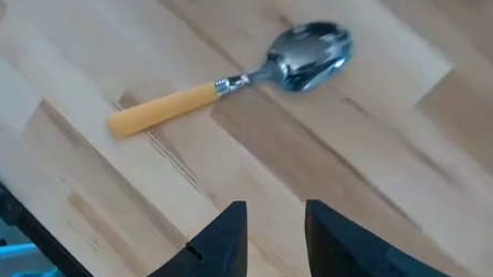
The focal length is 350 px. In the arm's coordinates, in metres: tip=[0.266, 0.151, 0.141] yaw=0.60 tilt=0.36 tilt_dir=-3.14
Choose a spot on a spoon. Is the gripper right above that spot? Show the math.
Spoon: at (310, 49)
Where the gripper would land: (324, 148)
Offset right in the image ≈ -0.009 m
Offset up in the image ≈ 0.066 m
Image right, in the arm's axes = (cos(yaw), sin(yaw)) = (cos(0.60), sin(0.60)) = (0.825, 0.565)
Image up, in the arm's axes = (-sin(yaw), cos(yaw)) = (-0.565, 0.825)
Move = offset right × image right + offset up × image up = -0.009 × (0.825, 0.565) + 0.066 × (-0.565, 0.825) = (-0.045, 0.049) m
Goal = tip + move = (0.266, 0.151) + (-0.045, 0.049) = (0.221, 0.200) m
Distance to move = √((-0.045)² + 0.049²) = 0.067 m
Lined up (within 0.02 m)? 0.067 ≥ 0.02, so no
